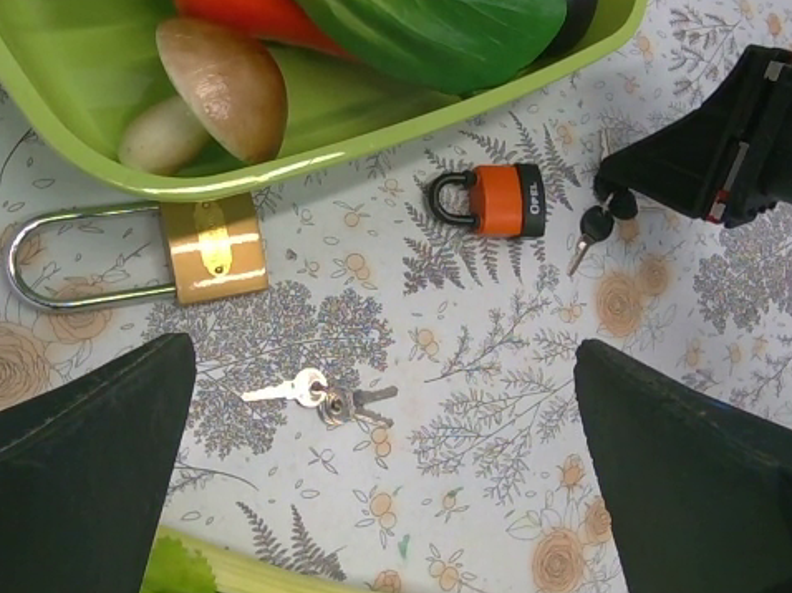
Is it wrong to say that the brass padlock at (211, 234) sits right of the small orange-red padlock at (509, 204) from the camera's point of view?
Answer: Yes.
If you counted objects on each side of the photo's vertical midline, which side's count, left or right, would leave out the brass padlock at (211, 234)?
Answer: Right.
Switching this landscape shot to portrait by rotating it 90 degrees to the right, is the key at (307, 390) above or below the small orange-red padlock at (509, 204)?
Answer: Above.
